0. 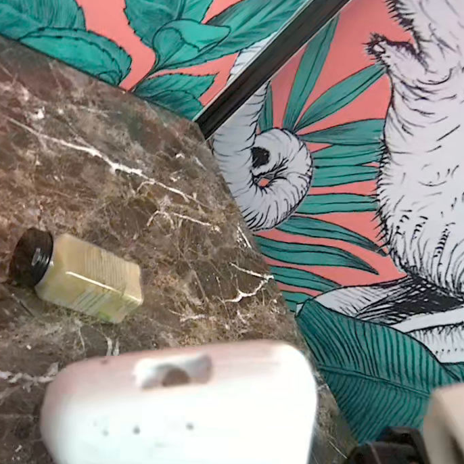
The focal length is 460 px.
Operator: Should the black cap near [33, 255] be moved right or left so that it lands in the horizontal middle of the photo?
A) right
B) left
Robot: A)
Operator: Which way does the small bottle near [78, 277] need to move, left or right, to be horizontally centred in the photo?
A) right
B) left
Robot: A)
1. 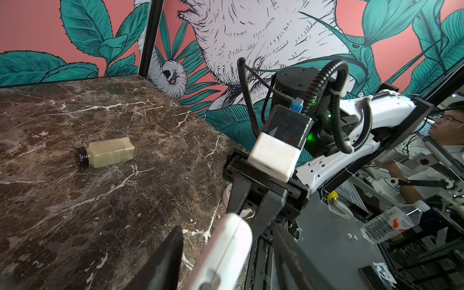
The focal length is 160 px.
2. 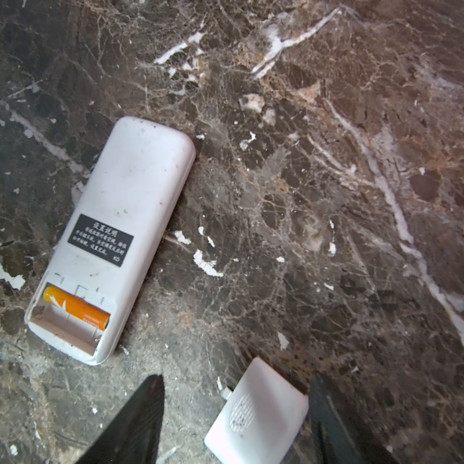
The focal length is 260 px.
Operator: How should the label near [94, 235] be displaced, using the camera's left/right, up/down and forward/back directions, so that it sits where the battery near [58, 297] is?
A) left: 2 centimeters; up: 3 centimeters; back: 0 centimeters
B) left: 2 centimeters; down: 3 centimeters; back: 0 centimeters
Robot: B)
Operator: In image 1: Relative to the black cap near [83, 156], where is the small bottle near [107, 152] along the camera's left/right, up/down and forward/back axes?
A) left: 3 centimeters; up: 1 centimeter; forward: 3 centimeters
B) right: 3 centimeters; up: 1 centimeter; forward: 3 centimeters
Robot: B)
